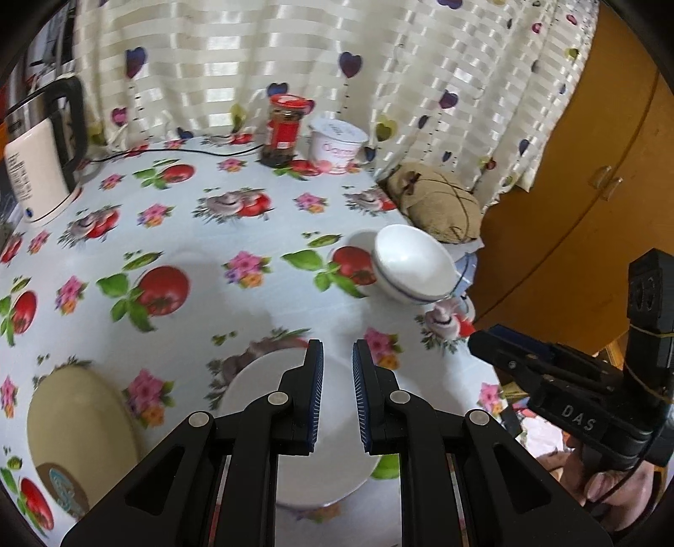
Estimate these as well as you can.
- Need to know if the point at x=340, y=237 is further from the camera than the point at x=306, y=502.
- yes
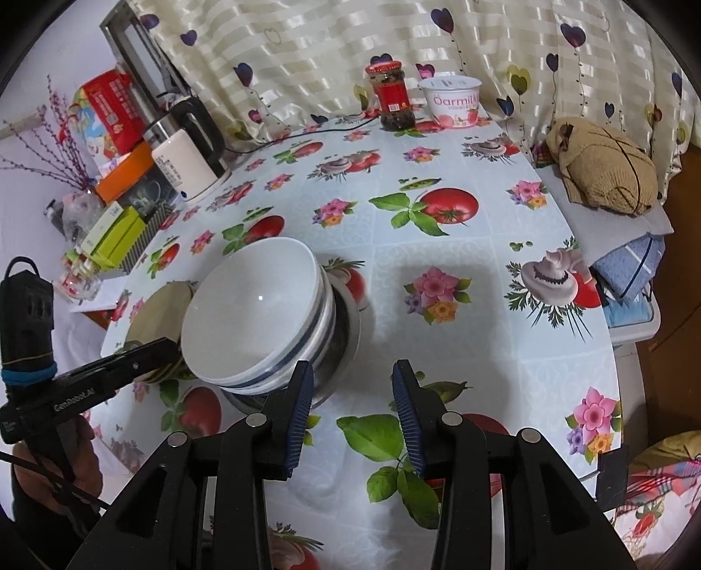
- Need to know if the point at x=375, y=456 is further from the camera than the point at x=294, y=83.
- no
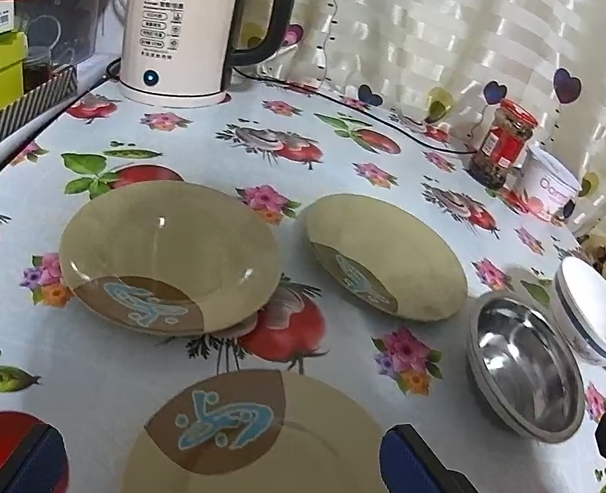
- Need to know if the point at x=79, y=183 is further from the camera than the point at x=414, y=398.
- yes
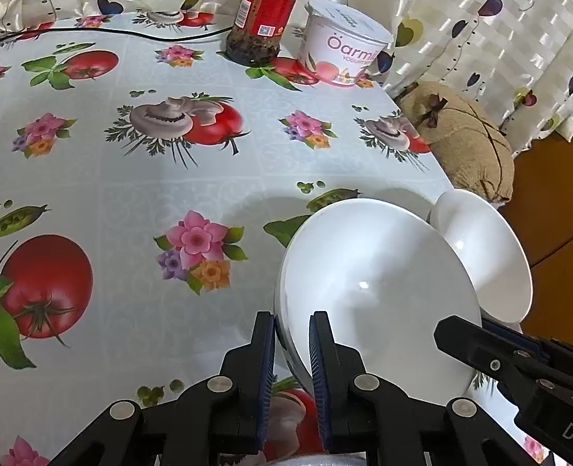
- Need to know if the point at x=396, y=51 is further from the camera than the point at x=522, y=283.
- yes
